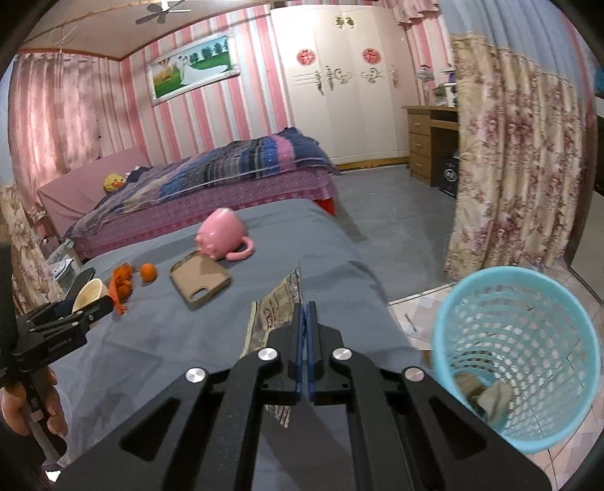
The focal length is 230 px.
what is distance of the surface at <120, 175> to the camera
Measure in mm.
I'd estimate 2069 millimeters.
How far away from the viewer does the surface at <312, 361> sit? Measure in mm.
It's 78 millimeters away.
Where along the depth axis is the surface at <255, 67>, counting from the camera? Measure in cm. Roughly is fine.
It's roughly 234 centimeters from the lens.
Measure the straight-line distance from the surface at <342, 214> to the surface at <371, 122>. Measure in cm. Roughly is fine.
approx 150 centimeters
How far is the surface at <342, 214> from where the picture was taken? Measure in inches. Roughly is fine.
It's roughly 64 inches from the lens.
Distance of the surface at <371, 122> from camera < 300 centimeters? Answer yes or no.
Yes
